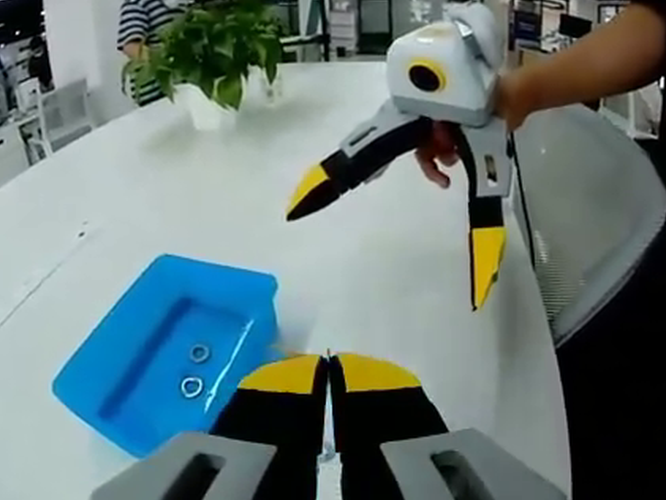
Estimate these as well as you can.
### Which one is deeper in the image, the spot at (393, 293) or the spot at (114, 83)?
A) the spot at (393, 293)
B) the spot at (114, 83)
B

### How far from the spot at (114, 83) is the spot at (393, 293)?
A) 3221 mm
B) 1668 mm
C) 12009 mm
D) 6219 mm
A

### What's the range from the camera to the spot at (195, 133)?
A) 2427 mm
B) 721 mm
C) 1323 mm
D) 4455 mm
B

